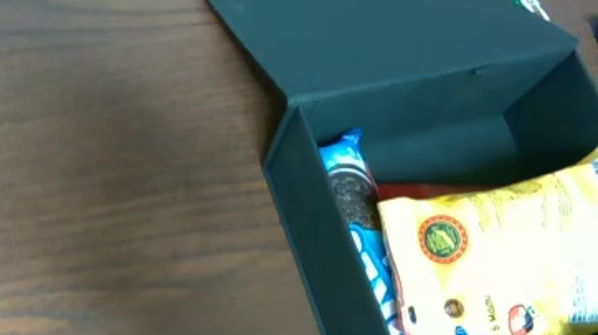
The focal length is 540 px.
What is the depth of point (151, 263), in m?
0.340
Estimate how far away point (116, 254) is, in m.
0.338
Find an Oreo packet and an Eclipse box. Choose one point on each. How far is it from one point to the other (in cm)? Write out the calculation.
Oreo packet: pixel (347, 172), depth ~ 32.4 cm
Eclipse box: pixel (400, 51), depth ~ 33.2 cm
Offset in the image plane ~ 8.4 cm
Depth offset = 33.2 - 32.4 = 0.8 cm
Straight-line distance = sqrt(offset in the image plane**2 + depth offset**2) = sqrt(8.4**2 + 0.8**2) = 8.4 cm
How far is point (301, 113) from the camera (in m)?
0.298
